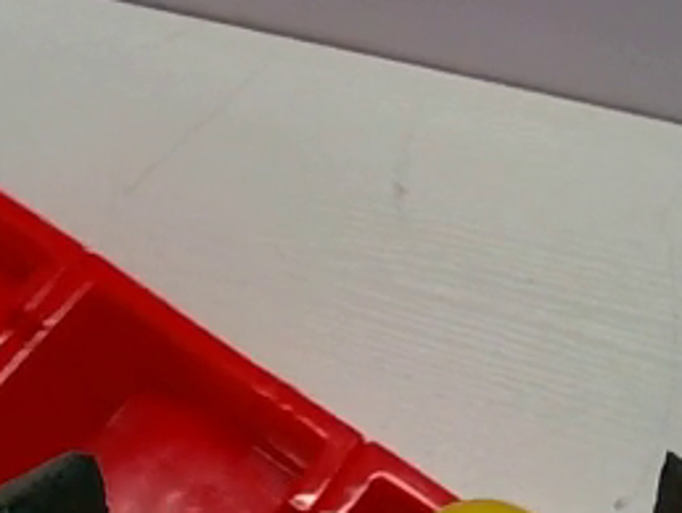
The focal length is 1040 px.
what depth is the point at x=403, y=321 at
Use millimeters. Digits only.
430
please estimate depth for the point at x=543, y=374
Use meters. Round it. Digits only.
0.41
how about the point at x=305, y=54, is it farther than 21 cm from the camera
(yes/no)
Yes
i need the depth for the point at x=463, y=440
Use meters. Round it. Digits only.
0.40
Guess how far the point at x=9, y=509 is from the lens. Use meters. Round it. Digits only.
0.12
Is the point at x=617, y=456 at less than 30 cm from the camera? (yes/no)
No
